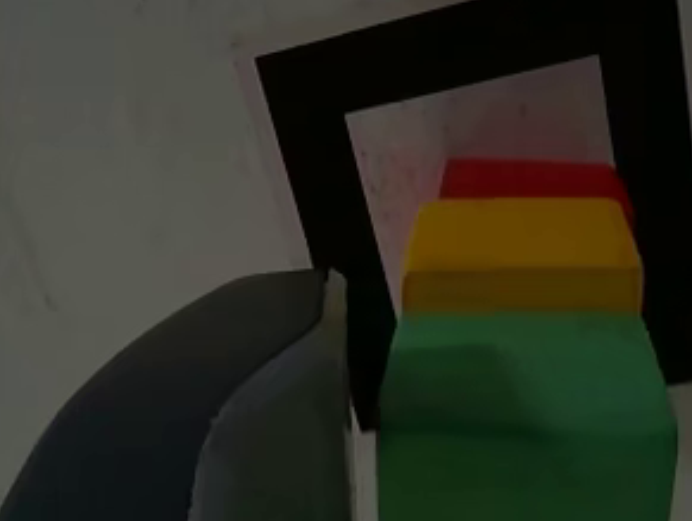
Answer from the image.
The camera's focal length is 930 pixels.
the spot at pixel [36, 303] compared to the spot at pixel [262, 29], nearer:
The spot at pixel [262, 29].
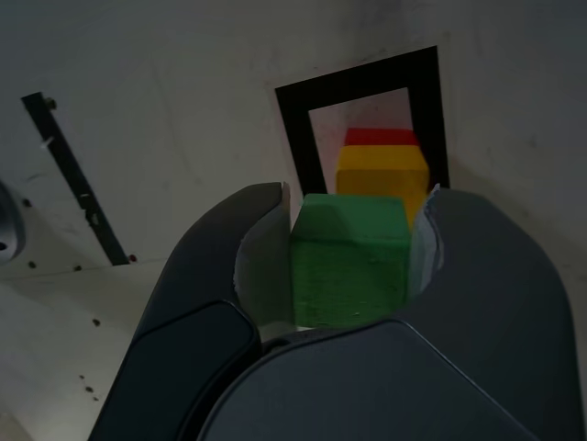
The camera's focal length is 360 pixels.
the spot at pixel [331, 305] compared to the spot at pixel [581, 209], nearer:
The spot at pixel [331, 305].
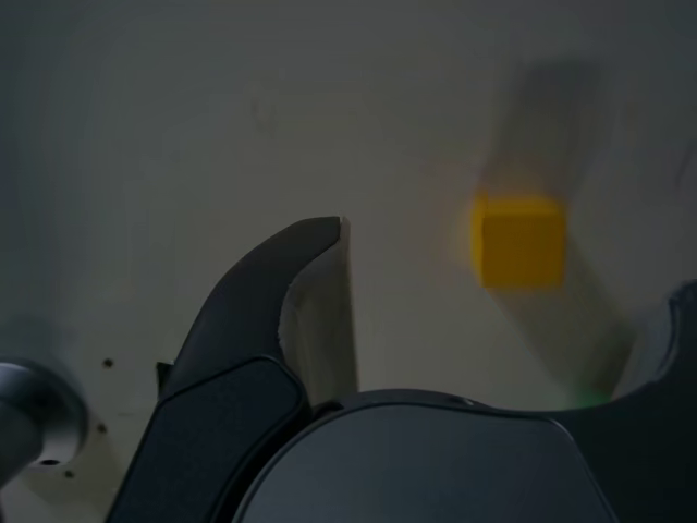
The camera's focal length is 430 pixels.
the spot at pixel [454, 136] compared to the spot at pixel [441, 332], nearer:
The spot at pixel [454, 136].
